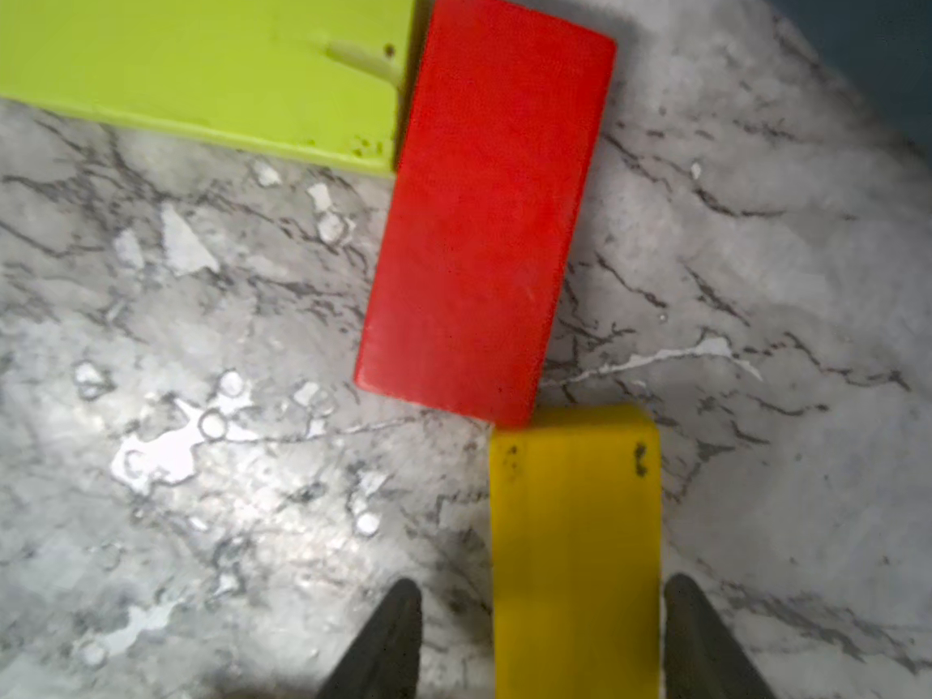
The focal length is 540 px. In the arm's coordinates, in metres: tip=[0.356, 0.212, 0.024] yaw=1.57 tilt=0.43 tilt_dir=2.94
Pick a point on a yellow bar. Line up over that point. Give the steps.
Yellow bar: at (574, 506)
Going straight down, the gripper lands at: (547, 615)
Error right in the picture ≈ 0.004 m
Error up in the picture ≈ 0.019 m
Picture right, in the arm's axes = (cos(yaw), sin(yaw)) = (cos(1.57), sin(1.57)) = (0.001, 1.000)
Picture up, in the arm's axes = (-sin(yaw), cos(yaw)) = (-1.000, 0.001)
Move = error right × picture right + error up × picture up = 0.004 × (0.001, 1.000) + 0.019 × (-1.000, 0.001) = (-0.019, 0.004) m
Goal = tip + move = (0.356, 0.212) + (-0.019, 0.004) = (0.337, 0.216) m
Length of the move = √((-0.019)² + 0.004²) = 0.019 m
Lined up to begin with (within 0.02 m)? 0.019 < 0.02, so yes
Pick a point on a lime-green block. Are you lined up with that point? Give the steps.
Lime-green block: at (198, 25)
Going straight down, the gripper lands at: (547, 615)
Error right in the picture ≈ -0.054 m
Error up in the picture ≈ 0.091 m
Picture right, in the arm's axes = (cos(yaw), sin(yaw)) = (cos(1.57), sin(1.57)) = (0.001, 1.000)
Picture up, in the arm's axes = (-sin(yaw), cos(yaw)) = (-1.000, 0.001)
Move = error right × picture right + error up × picture up = -0.054 × (0.001, 1.000) + 0.091 × (-1.000, 0.001) = (-0.091, -0.054) m
Goal = tip + move = (0.356, 0.212) + (-0.091, -0.054) = (0.265, 0.158) m
Length of the move = √((-0.091)² + (-0.054)²) = 0.106 m
Lined up (within 0.02 m)? 0.106 ≥ 0.02, so no
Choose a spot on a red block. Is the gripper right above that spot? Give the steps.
Red block: at (486, 203)
Going straight down, the gripper lands at: (547, 615)
Error right in the picture ≈ -0.011 m
Error up in the picture ≈ 0.066 m
Picture right, in the arm's axes = (cos(yaw), sin(yaw)) = (cos(1.57), sin(1.57)) = (0.001, 1.000)
Picture up, in the arm's axes = (-sin(yaw), cos(yaw)) = (-1.000, 0.001)
Move = error right × picture right + error up × picture up = -0.011 × (0.001, 1.000) + 0.066 × (-1.000, 0.001) = (-0.066, -0.011) m
Goal = tip + move = (0.356, 0.212) + (-0.066, -0.011) = (0.290, 0.201) m
Length of the move = √((-0.066)² + (-0.011)²) = 0.067 m
Lined up (within 0.02 m)? 0.067 ≥ 0.02, so no
